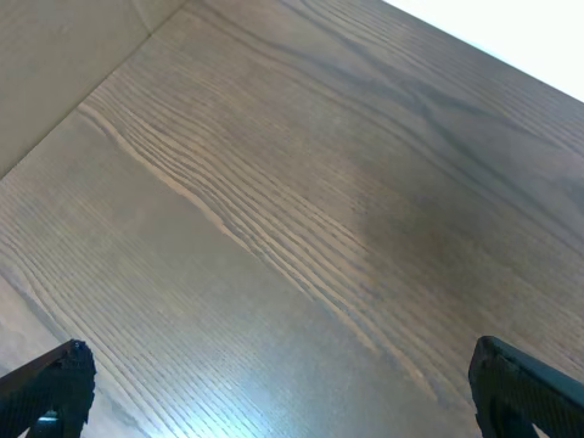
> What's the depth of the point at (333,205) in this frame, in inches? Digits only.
16.5
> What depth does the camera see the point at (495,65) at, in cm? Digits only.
46.5
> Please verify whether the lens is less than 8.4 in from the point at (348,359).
no
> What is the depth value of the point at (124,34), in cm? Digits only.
48.1
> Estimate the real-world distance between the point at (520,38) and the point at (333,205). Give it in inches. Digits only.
11.0
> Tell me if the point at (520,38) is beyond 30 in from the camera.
no
